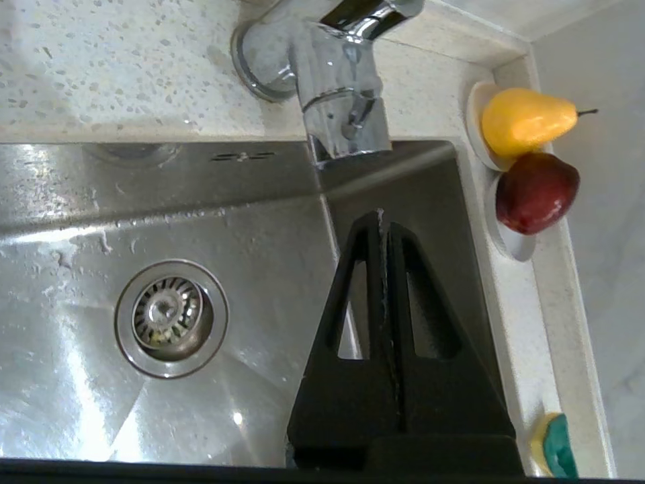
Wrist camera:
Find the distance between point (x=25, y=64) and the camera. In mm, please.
about 198 millimetres
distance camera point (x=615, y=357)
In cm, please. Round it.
about 49 centimetres
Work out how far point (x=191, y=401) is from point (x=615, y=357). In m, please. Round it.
about 0.48 metres
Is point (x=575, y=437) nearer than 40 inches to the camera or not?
yes
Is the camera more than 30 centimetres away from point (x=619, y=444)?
yes
